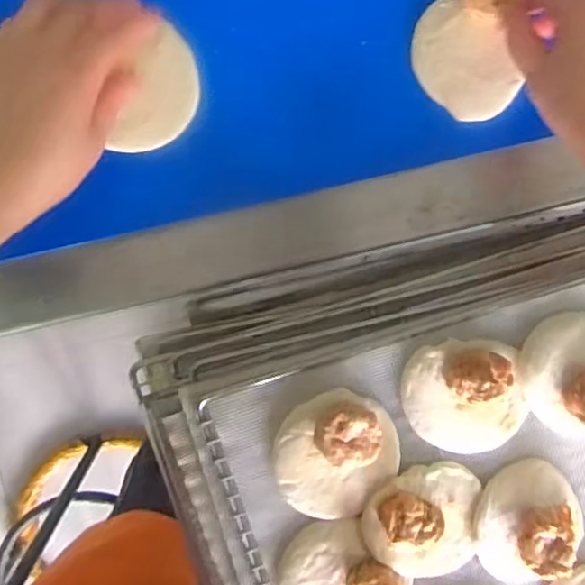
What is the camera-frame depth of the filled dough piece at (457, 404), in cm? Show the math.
Edge pixels: (400, 398), (525, 398)
Physical span across the view ≈ 8.2 cm
Span in the image = 525 − 400 = 125 px
Focal length ≈ 630 px
Distance = focal length × physical span / span in the image = 630 × 8.2 / 125 = 41.3 cm
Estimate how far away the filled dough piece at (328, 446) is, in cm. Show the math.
Edge pixels: (338, 388), (337, 519)
Physical span across the view ≈ 8.5 cm
Span in the image = √((338 − 337)² + (519 − 388)²) = 131 px
Distance = focal length × physical span / span in the image = 630 × 8.5 / 131 = 40.9 cm
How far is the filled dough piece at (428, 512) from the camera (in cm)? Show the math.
Edge pixels: (360, 520), (472, 520)
Physical span across the view ≈ 7.5 cm
Span in the image = 472 − 360 = 112 px
Distance = focal length × physical span / span in the image = 630 × 7.5 / 112 = 42.2 cm
